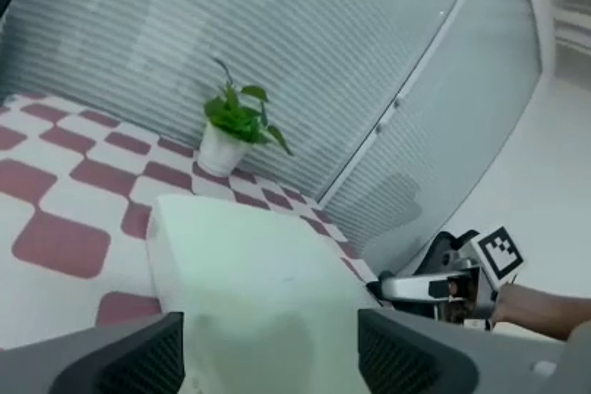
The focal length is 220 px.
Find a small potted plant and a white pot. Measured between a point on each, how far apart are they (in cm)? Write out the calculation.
Small potted plant: pixel (237, 126), depth ≈ 40.8 cm
White pot: pixel (221, 153), depth ≈ 42.8 cm
Difference across the image ≈ 5.8 cm
Depth difference = 42.8 - 40.8 = 2.0 cm
Total distance = √(difference across the image² + depth difference²) = √(5.8² + 2.0²) = 6.1 cm
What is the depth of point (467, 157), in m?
1.008
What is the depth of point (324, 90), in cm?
58.5
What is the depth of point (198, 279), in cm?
15.0
